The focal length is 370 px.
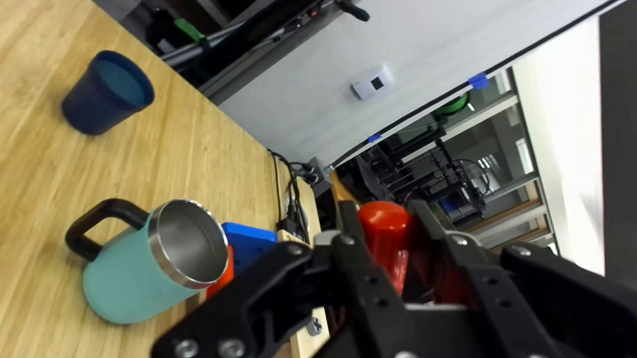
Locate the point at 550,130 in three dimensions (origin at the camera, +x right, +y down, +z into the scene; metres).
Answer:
(2.372, -0.519, 3.732)

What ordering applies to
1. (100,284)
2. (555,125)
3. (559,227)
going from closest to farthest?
(100,284) → (555,125) → (559,227)

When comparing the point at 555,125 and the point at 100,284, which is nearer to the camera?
the point at 100,284

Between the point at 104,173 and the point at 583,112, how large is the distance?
11.491 ft

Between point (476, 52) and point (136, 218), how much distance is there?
1.202 metres

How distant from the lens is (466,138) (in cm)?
433.7

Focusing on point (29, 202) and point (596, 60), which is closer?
point (29, 202)

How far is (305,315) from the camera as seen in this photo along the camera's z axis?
4.81 inches

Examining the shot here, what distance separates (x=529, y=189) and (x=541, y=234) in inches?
22.34

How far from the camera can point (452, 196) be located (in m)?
2.149

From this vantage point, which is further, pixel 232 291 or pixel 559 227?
pixel 559 227

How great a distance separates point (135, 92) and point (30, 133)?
114 millimetres

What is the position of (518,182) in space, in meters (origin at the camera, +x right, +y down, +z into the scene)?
(2.252, 0.022, 4.103)

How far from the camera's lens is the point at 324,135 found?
1384mm

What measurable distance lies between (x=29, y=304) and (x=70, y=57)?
12.81 inches

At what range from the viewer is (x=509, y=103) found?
402.8cm

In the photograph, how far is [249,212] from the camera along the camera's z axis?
656 millimetres

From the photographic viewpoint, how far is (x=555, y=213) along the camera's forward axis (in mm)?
4077

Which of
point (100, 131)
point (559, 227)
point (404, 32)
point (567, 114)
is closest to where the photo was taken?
point (100, 131)

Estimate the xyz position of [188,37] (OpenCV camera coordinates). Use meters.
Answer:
(-0.341, -0.378, 0.962)

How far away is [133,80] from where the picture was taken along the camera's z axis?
0.442 m

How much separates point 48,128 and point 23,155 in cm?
4.9

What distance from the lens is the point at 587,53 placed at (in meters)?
2.504
